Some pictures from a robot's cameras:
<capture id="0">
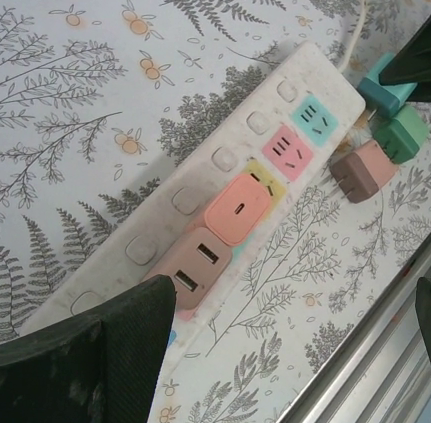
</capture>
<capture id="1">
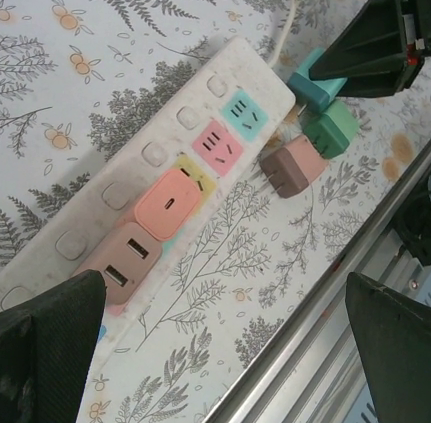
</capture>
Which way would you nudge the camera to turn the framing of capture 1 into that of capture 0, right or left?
left

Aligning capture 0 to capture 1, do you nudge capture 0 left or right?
left

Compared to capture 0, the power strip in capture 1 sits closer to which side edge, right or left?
left

